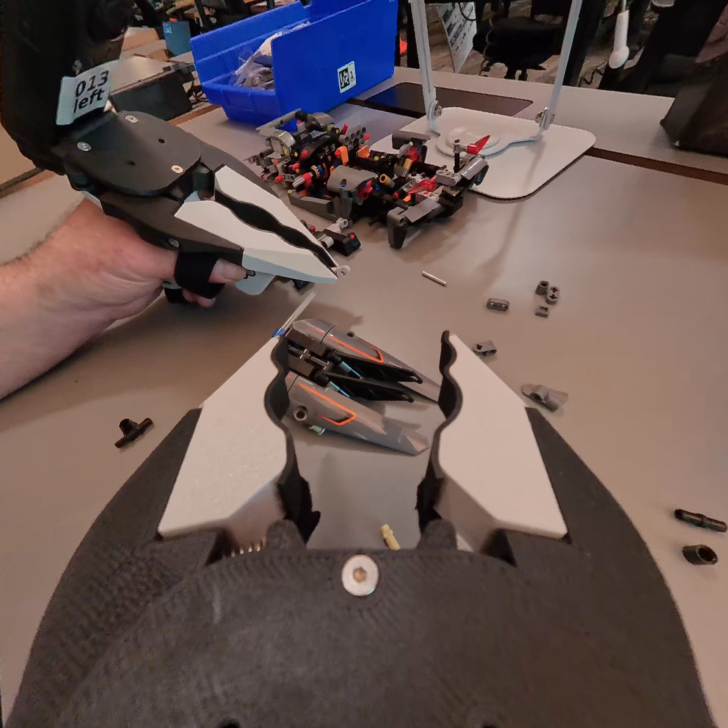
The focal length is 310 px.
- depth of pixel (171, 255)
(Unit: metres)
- Approximately 0.194 metres.
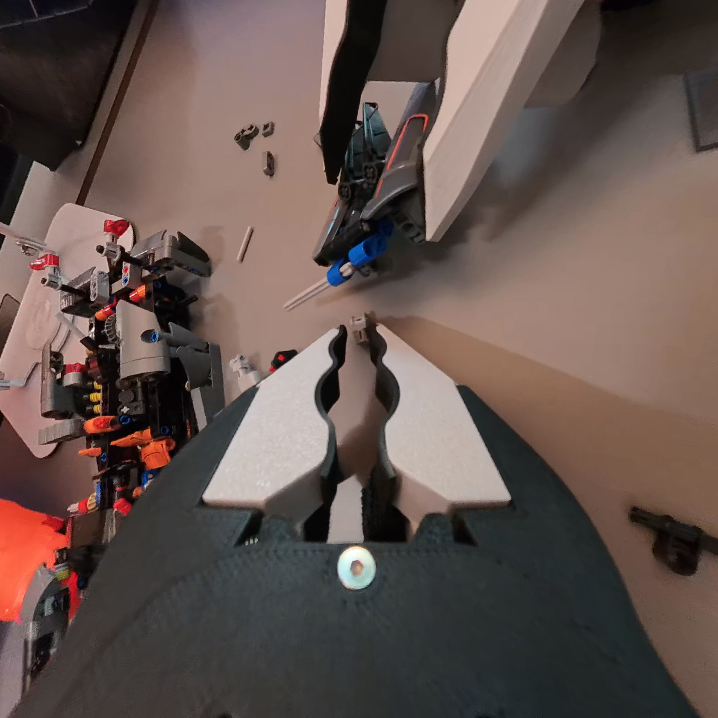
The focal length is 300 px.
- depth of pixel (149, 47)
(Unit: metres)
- Approximately 0.301 metres.
